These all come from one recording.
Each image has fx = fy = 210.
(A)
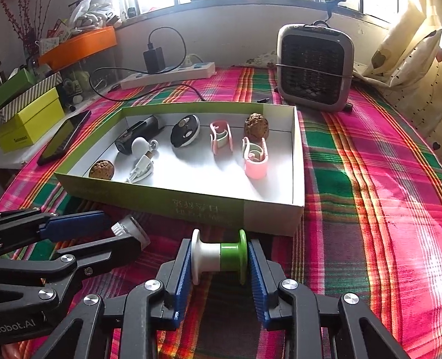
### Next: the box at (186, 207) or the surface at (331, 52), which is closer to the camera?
the box at (186, 207)

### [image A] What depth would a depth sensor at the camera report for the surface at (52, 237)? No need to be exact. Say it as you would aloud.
one hundred nine millimetres

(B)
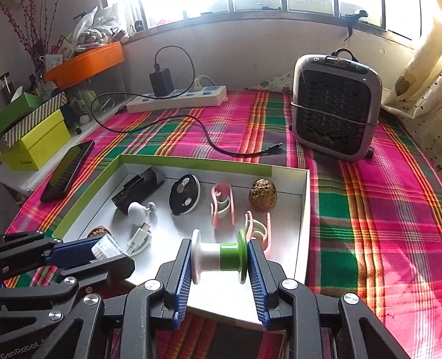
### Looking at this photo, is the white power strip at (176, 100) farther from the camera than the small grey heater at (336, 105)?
yes

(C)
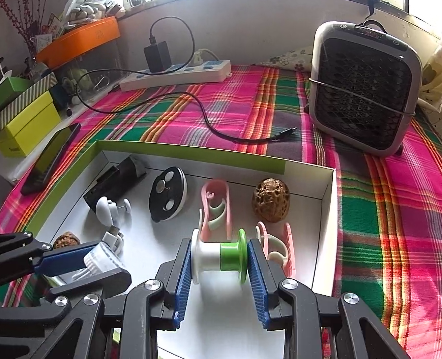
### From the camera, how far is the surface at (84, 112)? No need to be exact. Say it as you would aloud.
three hundred ninety-five millimetres

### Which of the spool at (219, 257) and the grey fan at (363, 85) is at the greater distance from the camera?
the grey fan

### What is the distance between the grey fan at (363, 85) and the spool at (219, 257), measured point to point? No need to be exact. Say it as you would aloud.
one hundred ninety-four millimetres

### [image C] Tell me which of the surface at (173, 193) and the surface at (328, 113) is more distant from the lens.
the surface at (328, 113)

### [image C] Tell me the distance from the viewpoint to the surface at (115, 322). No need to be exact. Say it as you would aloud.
fifty-nine millimetres

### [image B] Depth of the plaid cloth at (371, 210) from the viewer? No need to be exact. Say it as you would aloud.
one hundred eighty-seven millimetres

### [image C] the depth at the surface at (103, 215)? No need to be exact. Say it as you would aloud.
one hundred forty-five millimetres

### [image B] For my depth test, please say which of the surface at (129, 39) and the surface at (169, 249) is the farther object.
the surface at (129, 39)

